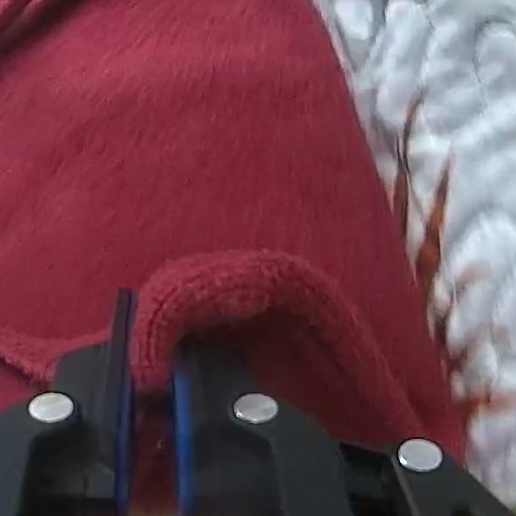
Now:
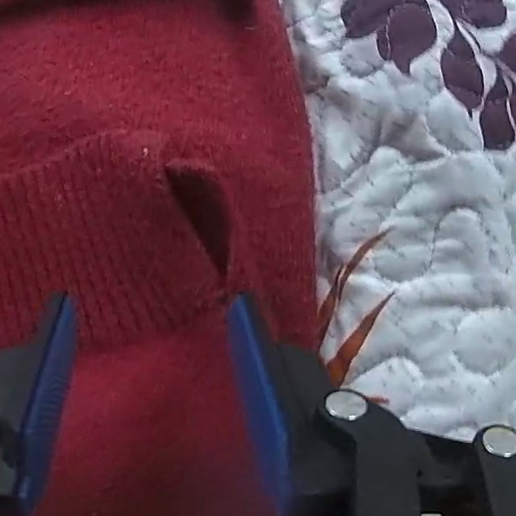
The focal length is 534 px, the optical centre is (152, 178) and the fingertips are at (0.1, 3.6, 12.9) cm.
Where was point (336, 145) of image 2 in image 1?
[350, 19]
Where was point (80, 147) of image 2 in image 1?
[130, 118]
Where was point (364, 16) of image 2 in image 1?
out of view
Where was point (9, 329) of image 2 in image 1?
[107, 317]
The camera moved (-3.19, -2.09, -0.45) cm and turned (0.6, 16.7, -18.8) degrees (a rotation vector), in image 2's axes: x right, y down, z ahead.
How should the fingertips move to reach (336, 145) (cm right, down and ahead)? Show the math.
Match in image 1: (350, 19)
Lens distortion: too large to triangulate
Estimated depth ≈ 16.3 cm
Right of the camera ≈ 5.9 cm
Down from the camera ≈ -1.0 cm
Offset = (right, down, depth) − fingertips = (5.9, -1.0, 16.3) − (0.1, 3.6, 12.9) = (5.8, -4.6, 3.4) cm
Between the fingers? no
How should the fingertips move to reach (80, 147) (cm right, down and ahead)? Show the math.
Match in image 1: (130, 118)
Lens distortion: small
Corrected for the turn = (130, 118) rotated by (-0.6, -16.7, 18.8) degrees = (-8, 90)
Disparity in x = -8 − 80 = -88 px
Pixels from centre = -8 − 152 = -160 px
Depth = (focal length × move right − pixels from centre × move ahead) ÷ disparity = (534 × (-3.19) − (-160) × (-0.45)) ÷ (-88) = (-1703.46 − 72) ÷ (-88) = -1775.46 ÷ (-88) = 20.2 cm
Right of the camera = (x − centre x) × depth ÷ focal length = (80 − 152) × 20.2 ÷ 534 = -2.7 cm
Down from the camera = (y − centre y) × depth ÷ focal length = (147 − 178) × 20.2 ÷ 534 = -1.2 cm
Offset = (right, down, depth) − fingertips = (-2.7, -1.2, 20.2) − (0.1, 3.6, 12.9) = (-2.8, -4.8, 7.3) cm
Between the fingers? no
